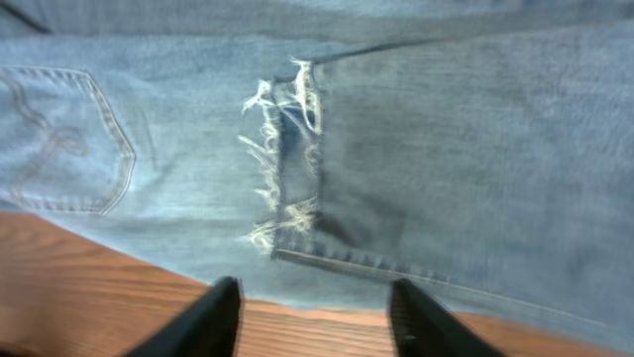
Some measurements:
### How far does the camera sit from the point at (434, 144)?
21.6 cm

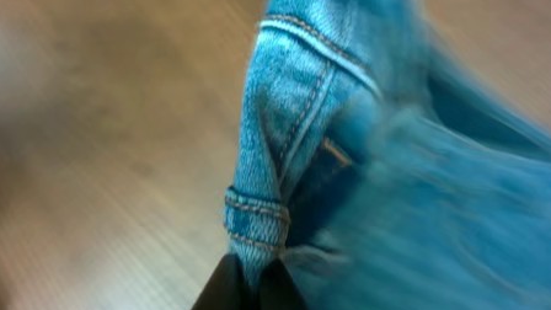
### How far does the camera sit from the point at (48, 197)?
38.7 cm

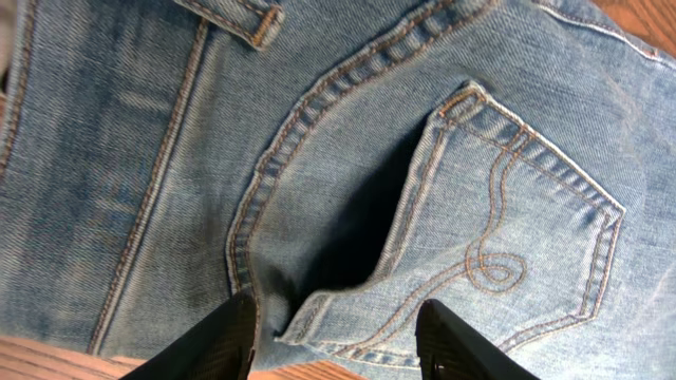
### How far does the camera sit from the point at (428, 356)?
8.5 cm

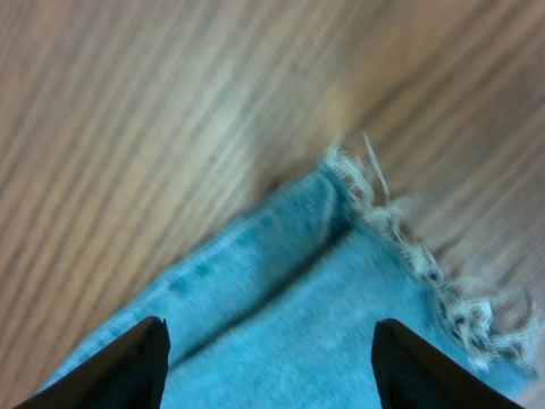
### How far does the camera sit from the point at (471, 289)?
16.9 cm

